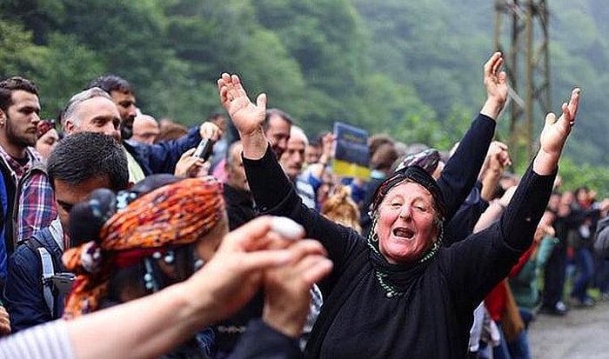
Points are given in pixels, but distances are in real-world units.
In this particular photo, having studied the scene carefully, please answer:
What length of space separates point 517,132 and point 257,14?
35.1 ft

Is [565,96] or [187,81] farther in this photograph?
[565,96]

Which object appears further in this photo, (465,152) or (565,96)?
(565,96)

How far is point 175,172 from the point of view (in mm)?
4836

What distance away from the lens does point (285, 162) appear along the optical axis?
6.58 metres

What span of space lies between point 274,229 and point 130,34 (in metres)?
9.03

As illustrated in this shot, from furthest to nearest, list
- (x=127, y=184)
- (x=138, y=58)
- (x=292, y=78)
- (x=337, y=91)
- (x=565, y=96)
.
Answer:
(x=565, y=96), (x=337, y=91), (x=292, y=78), (x=138, y=58), (x=127, y=184)

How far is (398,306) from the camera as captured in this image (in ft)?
11.0

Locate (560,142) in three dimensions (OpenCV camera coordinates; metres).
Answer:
(0.88, -0.13, 3.29)

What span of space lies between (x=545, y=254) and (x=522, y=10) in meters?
6.78

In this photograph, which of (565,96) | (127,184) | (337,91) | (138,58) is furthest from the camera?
(565,96)

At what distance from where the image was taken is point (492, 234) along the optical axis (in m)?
3.38

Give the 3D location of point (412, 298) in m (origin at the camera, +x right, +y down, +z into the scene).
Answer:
(0.38, 0.42, 3.36)

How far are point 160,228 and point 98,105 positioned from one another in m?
2.58

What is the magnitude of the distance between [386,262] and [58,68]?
16.5ft

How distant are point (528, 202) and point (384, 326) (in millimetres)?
657

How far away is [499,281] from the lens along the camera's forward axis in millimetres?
3436

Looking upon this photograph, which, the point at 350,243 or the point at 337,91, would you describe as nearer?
the point at 350,243

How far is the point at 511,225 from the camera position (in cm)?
330

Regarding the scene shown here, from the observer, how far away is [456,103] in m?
43.4

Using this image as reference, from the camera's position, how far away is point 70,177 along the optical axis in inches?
122

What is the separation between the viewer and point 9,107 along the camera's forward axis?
15.8 ft

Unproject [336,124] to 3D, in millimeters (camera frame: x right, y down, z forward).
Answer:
(289, -499, 8695)
